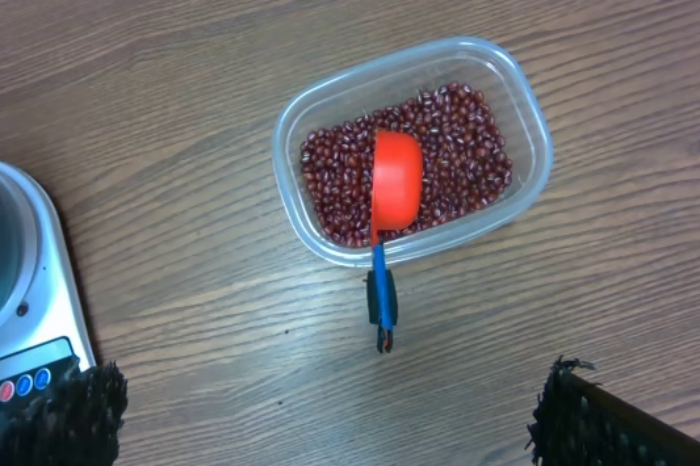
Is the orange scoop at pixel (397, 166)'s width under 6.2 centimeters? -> yep
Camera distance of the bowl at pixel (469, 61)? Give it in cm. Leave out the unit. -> 26.6
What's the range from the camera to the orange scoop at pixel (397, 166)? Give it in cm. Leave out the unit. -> 25.0
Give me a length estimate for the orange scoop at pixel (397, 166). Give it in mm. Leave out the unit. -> 58
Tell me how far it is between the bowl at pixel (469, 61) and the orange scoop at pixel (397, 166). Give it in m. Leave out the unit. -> 0.085
